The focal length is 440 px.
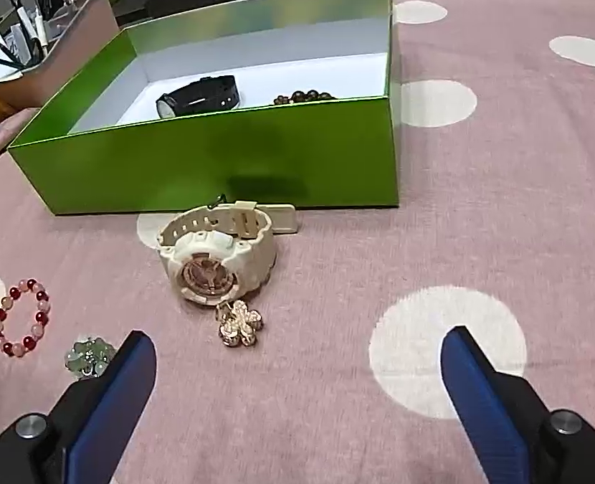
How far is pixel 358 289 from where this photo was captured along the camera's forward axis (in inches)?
8.76

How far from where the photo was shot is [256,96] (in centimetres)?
37.1

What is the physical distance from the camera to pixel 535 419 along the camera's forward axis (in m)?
0.075

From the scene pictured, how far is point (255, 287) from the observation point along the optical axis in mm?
229

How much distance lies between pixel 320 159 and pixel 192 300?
0.101 metres

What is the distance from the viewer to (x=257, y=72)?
401 mm

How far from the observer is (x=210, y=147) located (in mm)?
241

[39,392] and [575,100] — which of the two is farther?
[575,100]

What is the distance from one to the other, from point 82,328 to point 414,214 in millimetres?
210

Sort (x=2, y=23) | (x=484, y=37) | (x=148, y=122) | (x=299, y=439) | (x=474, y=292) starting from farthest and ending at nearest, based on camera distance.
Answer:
(x=2, y=23) → (x=484, y=37) → (x=148, y=122) → (x=474, y=292) → (x=299, y=439)

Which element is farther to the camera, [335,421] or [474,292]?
[474,292]

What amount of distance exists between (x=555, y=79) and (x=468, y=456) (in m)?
0.307

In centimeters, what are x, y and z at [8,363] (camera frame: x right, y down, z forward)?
(-18.7, 8.2, 23.5)

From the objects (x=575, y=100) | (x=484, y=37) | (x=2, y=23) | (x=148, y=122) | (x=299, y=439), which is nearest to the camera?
(x=299, y=439)

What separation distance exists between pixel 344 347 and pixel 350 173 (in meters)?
0.094

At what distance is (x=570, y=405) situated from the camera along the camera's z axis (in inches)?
6.09

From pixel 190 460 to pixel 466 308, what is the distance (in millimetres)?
147

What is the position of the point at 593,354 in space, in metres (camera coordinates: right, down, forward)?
(0.136, 0.054, 0.166)

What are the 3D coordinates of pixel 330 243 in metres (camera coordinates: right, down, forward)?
(0.018, 0.001, 0.247)

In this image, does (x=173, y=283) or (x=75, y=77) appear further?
(x=75, y=77)

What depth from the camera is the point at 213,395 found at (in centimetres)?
19.9

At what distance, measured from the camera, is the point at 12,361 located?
0.772 feet

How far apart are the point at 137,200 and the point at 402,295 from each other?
0.187 metres
